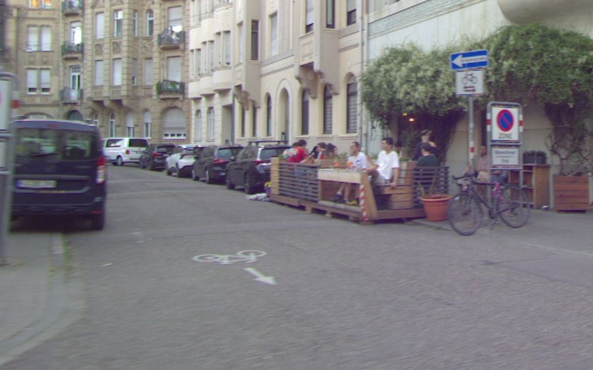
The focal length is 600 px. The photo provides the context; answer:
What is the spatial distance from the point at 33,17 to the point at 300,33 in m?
40.1

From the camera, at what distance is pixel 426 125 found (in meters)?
12.8

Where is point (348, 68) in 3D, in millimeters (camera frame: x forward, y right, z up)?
(20676, 1823, 3926)

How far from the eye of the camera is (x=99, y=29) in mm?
49825

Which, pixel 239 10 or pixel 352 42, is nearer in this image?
pixel 352 42

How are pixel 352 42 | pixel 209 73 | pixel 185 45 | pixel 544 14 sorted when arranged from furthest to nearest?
1. pixel 185 45
2. pixel 209 73
3. pixel 352 42
4. pixel 544 14

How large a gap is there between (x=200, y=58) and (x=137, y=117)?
11450 millimetres

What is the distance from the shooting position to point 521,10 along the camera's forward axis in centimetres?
1172

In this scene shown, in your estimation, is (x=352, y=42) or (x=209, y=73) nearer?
(x=352, y=42)

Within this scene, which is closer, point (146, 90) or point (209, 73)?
point (209, 73)

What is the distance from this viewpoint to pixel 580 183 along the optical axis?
35.7 ft

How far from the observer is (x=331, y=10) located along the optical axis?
2146 cm

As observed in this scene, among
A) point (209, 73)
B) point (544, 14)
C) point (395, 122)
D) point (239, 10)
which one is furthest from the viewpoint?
point (209, 73)

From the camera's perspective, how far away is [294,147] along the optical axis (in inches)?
598

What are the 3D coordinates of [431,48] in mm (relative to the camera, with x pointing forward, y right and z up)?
(14348, 3346, 3251)

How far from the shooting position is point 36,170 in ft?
33.1

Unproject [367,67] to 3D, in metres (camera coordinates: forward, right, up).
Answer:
(16.46, 1.99, 3.17)

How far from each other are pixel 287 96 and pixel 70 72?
34700 millimetres

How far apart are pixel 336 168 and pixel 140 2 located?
1619 inches

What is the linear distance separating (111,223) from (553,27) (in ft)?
28.6

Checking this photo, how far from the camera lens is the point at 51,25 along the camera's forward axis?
54660 millimetres

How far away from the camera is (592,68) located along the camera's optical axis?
10226 mm

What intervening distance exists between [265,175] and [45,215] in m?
6.84
